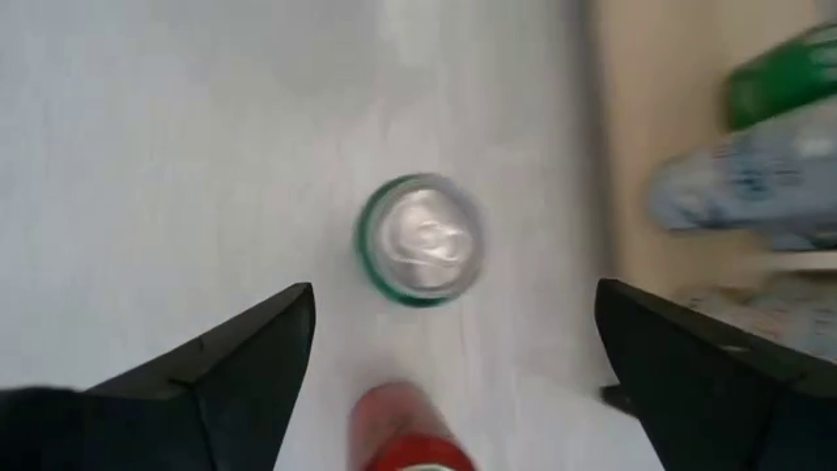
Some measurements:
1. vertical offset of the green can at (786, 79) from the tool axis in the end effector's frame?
Estimate: 5.3 cm up.
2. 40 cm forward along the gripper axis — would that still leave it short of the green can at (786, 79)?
no
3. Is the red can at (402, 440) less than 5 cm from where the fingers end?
no
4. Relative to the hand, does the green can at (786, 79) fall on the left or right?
Right!
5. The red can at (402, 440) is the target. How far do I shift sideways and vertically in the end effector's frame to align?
Shift 1.7 cm left and 10.5 cm down.
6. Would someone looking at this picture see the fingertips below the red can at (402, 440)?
No.
